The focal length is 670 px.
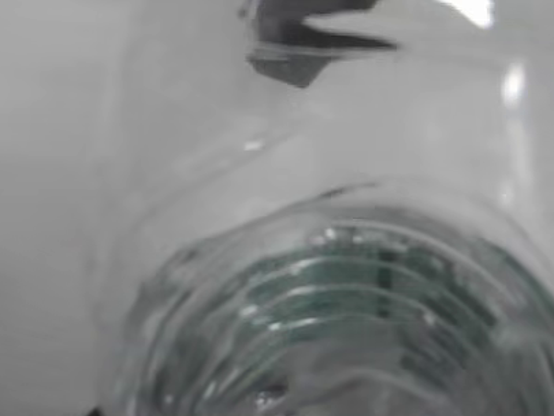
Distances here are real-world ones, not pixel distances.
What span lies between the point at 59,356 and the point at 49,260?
31 mm

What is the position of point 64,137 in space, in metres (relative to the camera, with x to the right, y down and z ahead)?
(-0.067, -0.023, 0.222)

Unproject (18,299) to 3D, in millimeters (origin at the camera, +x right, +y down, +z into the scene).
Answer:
(-65, 23, 177)

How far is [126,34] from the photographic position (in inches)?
10.50

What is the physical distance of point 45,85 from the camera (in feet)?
0.79

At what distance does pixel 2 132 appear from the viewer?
22.2cm

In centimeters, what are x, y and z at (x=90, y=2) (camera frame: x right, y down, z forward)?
(-7.5, -8.4, 28.0)

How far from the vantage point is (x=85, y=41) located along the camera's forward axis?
260 mm

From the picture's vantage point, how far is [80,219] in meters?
0.20

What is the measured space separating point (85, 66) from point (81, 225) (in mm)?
79

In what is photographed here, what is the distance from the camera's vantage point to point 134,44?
0.868 feet

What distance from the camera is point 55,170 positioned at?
21.1 cm

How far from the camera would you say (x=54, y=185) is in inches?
8.11

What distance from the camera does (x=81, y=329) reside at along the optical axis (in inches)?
6.73
